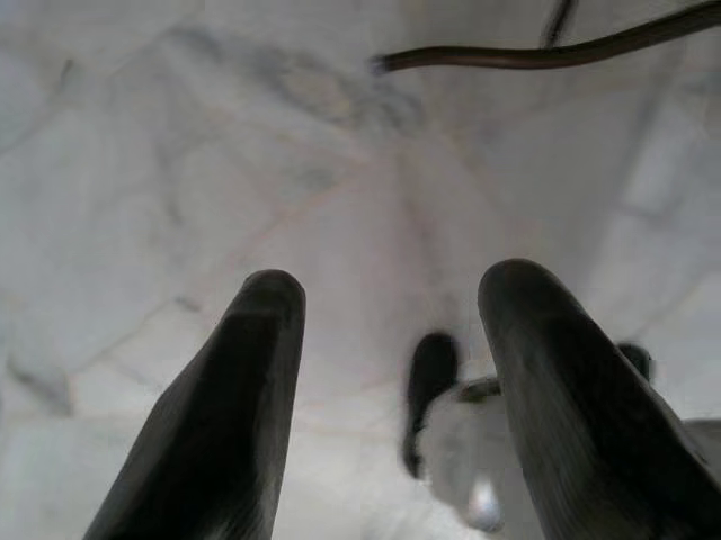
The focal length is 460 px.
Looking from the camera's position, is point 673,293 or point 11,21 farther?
point 11,21

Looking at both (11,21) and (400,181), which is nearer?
(400,181)

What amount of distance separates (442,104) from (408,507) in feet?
1.866

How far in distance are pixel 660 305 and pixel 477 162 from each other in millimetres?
324

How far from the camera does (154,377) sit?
646mm

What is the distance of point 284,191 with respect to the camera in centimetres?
64.1

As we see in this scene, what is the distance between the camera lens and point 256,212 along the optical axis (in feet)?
2.106

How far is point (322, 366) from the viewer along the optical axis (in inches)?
25.08

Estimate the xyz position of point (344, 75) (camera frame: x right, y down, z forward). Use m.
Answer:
(-0.032, -0.280, 0.647)

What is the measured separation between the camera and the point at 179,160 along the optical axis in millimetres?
651

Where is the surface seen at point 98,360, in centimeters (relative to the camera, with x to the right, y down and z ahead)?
(-38.4, 12.7, 64.9)

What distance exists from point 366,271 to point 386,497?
0.316 metres

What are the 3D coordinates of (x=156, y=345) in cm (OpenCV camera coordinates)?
(-29.9, 10.5, 64.6)

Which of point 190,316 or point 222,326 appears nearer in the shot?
point 222,326

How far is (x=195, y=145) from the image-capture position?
65.0 centimetres

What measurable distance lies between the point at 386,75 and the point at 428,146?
4.68 inches

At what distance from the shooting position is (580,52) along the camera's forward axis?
46.9 cm

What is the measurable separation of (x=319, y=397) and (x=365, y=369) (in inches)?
2.98

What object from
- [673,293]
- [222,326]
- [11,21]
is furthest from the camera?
[11,21]

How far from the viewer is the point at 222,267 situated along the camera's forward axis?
643mm

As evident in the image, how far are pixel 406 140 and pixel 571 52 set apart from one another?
23.3 cm

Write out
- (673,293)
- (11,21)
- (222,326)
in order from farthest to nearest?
1. (11,21)
2. (673,293)
3. (222,326)

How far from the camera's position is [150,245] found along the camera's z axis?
648 millimetres
